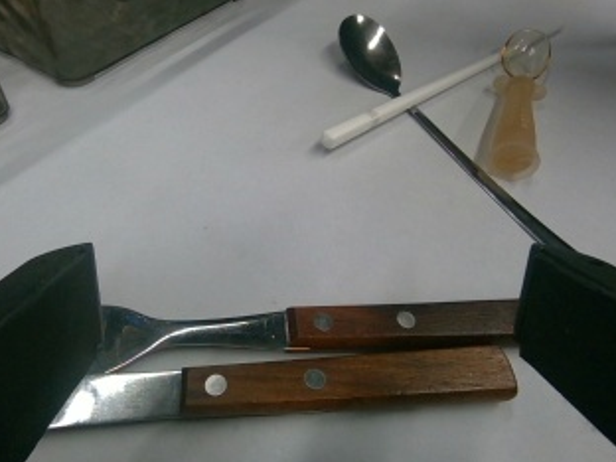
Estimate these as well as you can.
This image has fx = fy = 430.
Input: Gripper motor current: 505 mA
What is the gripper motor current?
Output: 505 mA
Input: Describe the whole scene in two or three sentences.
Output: Two metal utensils with riveted wooden handles lie side by side on a pale surface, between dark gripper fingers. Farther back are a long-handled metal spoon, a thin white stick and a small amber object with a clear rounded end. Part of a dark container shows in the upper left corner.
Input: Give me the range from the camera to point [348, 85].
Output: Close to 23.7 cm.
Input: So how far away from us is point [101, 147] in this picture?
Output: About 17.7 cm.
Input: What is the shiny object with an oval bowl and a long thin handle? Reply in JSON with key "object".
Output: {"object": "spoon"}
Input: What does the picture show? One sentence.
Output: Several utensils and small items lie on a pale surface, seen between two dark gripper fingers.
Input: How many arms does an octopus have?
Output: Eight arms
Input: Given 20 cm, is the fork @ [245, 328] nearer the camera than that?
Output: yes
Input: Camera distance of point [95, 441]?
Output: I'd estimate 10.9 cm.
